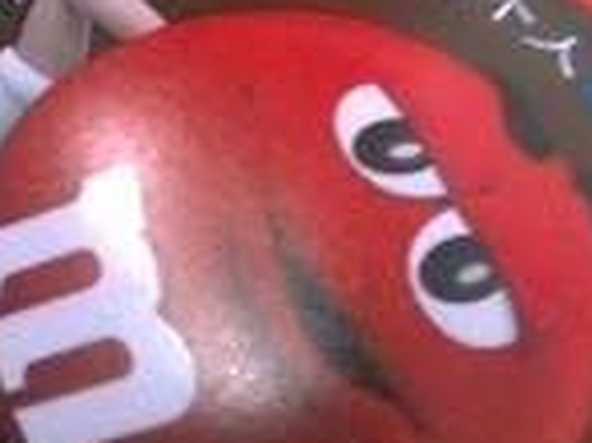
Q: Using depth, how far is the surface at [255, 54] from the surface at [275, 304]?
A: 0.015 metres
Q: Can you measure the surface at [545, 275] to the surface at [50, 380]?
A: 0.025 metres
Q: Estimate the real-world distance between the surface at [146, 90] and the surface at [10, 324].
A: 0.015 metres
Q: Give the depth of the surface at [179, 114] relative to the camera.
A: 0.046 metres
